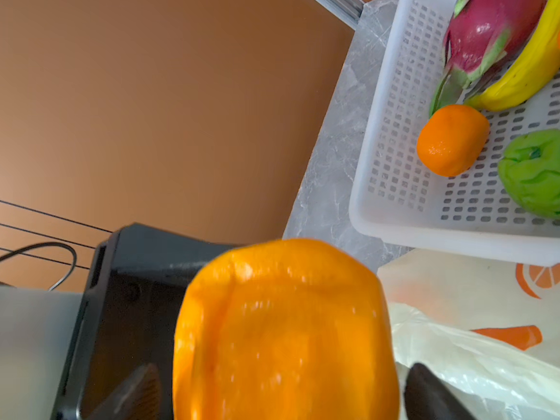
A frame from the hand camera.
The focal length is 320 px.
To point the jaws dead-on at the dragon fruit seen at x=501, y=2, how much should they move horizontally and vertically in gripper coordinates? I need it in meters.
Go 0.226 m right and 0.103 m up.

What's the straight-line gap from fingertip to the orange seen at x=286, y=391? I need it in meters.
It measures 0.015 m.

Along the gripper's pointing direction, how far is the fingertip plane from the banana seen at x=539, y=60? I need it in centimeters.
Looks like 27.1 cm.

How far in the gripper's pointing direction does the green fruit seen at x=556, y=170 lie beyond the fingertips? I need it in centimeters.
Close to 16.3 cm.

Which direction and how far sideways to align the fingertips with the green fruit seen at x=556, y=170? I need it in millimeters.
Close to 212 mm right.

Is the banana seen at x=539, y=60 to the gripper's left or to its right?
That's right.

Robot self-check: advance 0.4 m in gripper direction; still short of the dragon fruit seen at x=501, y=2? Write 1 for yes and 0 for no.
0

